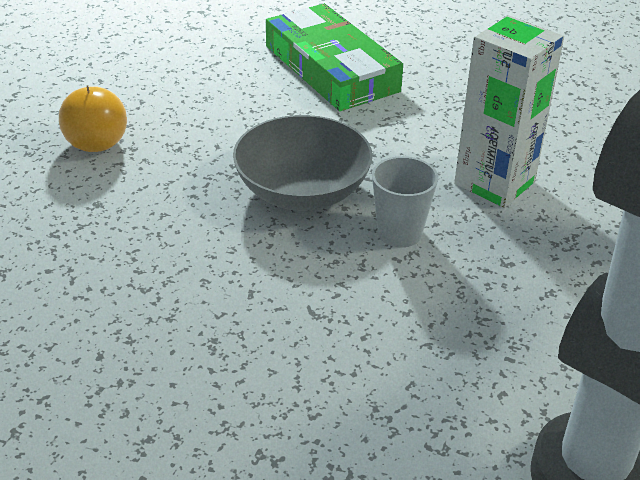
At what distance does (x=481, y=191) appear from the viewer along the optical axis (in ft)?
3.687

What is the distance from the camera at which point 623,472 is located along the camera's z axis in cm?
77.6

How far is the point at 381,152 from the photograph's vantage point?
1.196m

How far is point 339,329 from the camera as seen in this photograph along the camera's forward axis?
0.959 meters

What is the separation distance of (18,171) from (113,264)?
219 millimetres

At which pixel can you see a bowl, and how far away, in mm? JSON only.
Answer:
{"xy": [302, 161], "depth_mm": 1166}

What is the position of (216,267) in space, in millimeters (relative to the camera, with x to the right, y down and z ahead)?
(-112, 30, 1028)

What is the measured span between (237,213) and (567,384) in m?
0.418

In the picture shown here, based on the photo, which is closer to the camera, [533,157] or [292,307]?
[292,307]

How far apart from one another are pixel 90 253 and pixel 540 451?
20.64 inches

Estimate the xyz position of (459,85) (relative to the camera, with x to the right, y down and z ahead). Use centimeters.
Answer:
(19.4, -21.5, 132.2)

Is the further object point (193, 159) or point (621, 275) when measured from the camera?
point (193, 159)

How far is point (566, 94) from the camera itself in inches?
51.51

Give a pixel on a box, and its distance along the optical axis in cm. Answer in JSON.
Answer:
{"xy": [334, 56], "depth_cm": 128.7}

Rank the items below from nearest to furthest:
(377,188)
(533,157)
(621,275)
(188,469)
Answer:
1. (621,275)
2. (188,469)
3. (377,188)
4. (533,157)

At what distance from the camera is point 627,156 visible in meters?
0.574

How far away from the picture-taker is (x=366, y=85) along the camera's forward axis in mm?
1264

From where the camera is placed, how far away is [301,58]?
1.310 metres

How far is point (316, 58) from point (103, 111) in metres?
0.305
